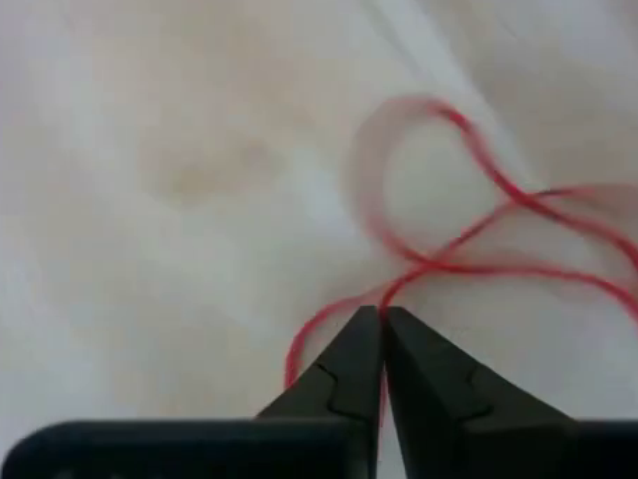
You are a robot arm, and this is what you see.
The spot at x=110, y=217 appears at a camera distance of 12.5 centimeters.
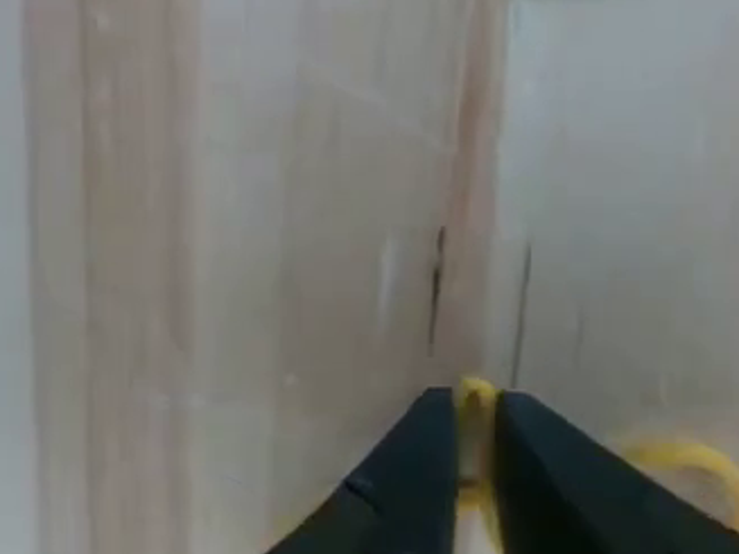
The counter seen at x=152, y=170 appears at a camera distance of 9.9 centimeters.
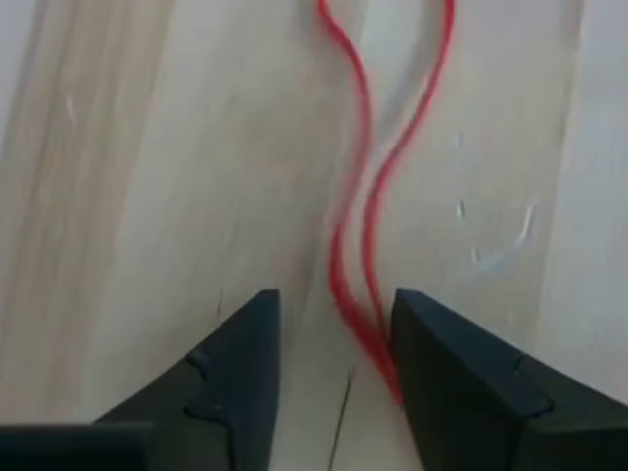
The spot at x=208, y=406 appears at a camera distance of 6.2 centimeters.
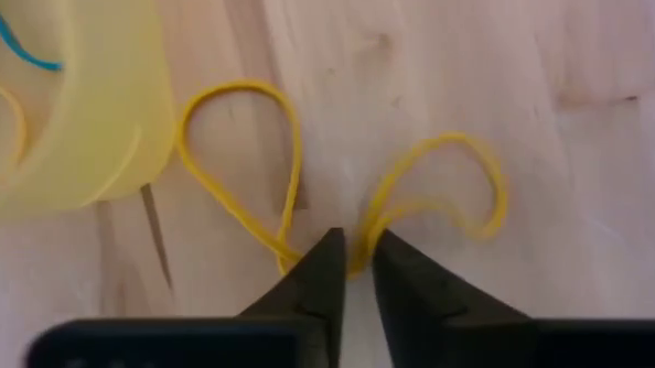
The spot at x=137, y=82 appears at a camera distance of 8.8 centimeters.
